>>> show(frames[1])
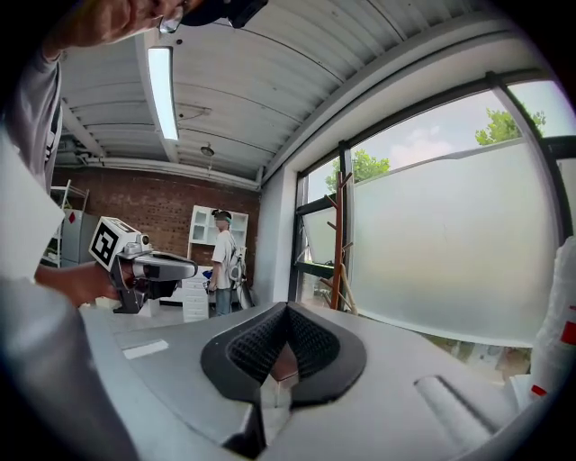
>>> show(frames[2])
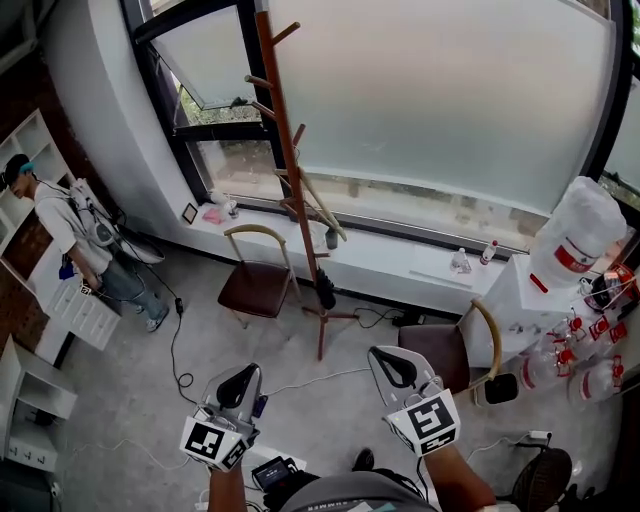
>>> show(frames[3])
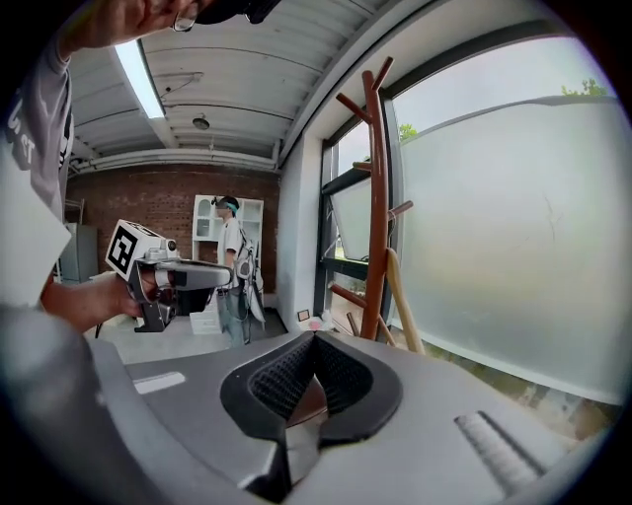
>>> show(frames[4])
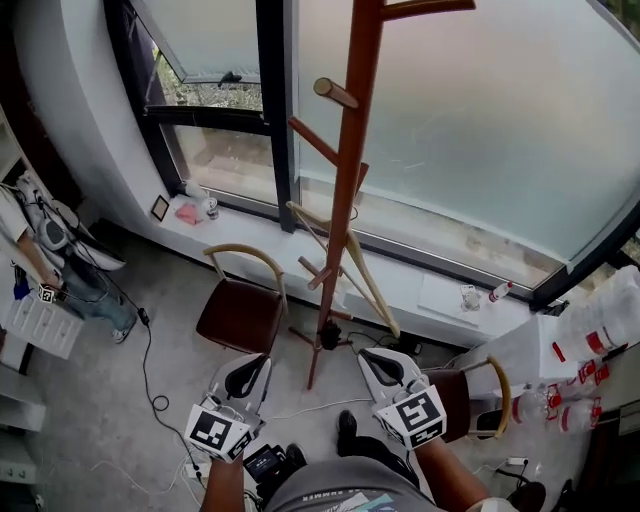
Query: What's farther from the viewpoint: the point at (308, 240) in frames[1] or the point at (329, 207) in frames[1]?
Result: the point at (308, 240) in frames[1]
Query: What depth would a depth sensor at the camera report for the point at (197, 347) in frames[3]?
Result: 1.30 meters
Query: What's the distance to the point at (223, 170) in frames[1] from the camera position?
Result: 2.67 meters
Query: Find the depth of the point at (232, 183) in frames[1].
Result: 2.51 meters
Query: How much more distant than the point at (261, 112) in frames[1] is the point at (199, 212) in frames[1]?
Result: 0.76 meters
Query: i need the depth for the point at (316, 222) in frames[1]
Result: 1.87 meters
